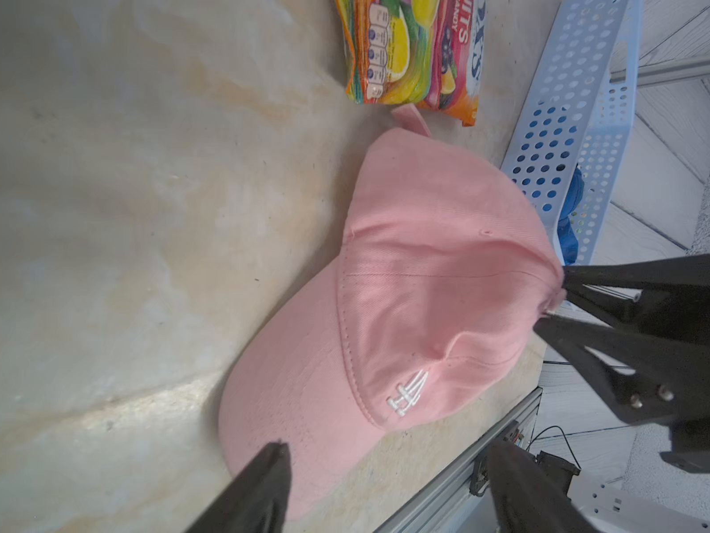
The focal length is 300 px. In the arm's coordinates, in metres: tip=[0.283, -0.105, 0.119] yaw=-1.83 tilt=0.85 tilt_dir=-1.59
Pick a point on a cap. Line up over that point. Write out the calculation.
Cap: at (408, 324)
Where the gripper would land: (238, 341)
Offset right in the picture ≈ 0.077 m
Offset up in the picture ≈ 0.001 m
Picture right, in the arm's axes = (cos(yaw), sin(yaw)) = (cos(-1.83), sin(-1.83)) = (-0.256, -0.967)
Picture up, in the arm's axes = (-sin(yaw), cos(yaw)) = (0.967, -0.256)
Move = offset right × picture right + offset up × picture up = 0.077 × (-0.256, -0.967) + 0.001 × (0.967, -0.256) = (-0.019, -0.075) m
Goal = tip + move = (0.283, -0.105) + (-0.019, -0.075) = (0.264, -0.180) m
Distance to move = √((-0.019)² + (-0.075)²) = 0.077 m
Lined up to begin with (within 0.02 m)? 0.077 ≥ 0.02, so no
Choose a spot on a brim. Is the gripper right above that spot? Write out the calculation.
Brim: at (289, 400)
Where the gripper would land: (238, 341)
Offset right in the picture ≈ 0.015 m
Offset up in the picture ≈ -0.032 m
Picture right, in the arm's axes = (cos(yaw), sin(yaw)) = (cos(-1.83), sin(-1.83)) = (-0.256, -0.967)
Picture up, in the arm's axes = (-sin(yaw), cos(yaw)) = (0.967, -0.256)
Move = offset right × picture right + offset up × picture up = 0.015 × (-0.256, -0.967) + (-0.032) × (0.967, -0.256) = (-0.035, -0.006) m
Goal = tip + move = (0.283, -0.105) + (-0.035, -0.006) = (0.248, -0.111) m
Distance to move = √((-0.035)² + (-0.006)²) = 0.036 m
Lined up (within 0.02 m)? 0.036 ≥ 0.02, so no
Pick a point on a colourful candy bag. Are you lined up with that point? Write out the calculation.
Colourful candy bag: at (413, 43)
Where the gripper would land: (238, 341)
Offset right in the picture ≈ 0.109 m
Offset up in the picture ≈ 0.152 m
Picture right, in the arm's axes = (cos(yaw), sin(yaw)) = (cos(-1.83), sin(-1.83)) = (-0.256, -0.967)
Picture up, in the arm's axes = (-sin(yaw), cos(yaw)) = (0.967, -0.256)
Move = offset right × picture right + offset up × picture up = 0.109 × (-0.256, -0.967) + 0.152 × (0.967, -0.256) = (0.119, -0.144) m
Goal = tip + move = (0.283, -0.105) + (0.119, -0.144) = (0.402, -0.249) m
Distance to move = √(0.119² + (-0.144)²) = 0.187 m
Lined up (within 0.02 m)? 0.187 ≥ 0.02, so no
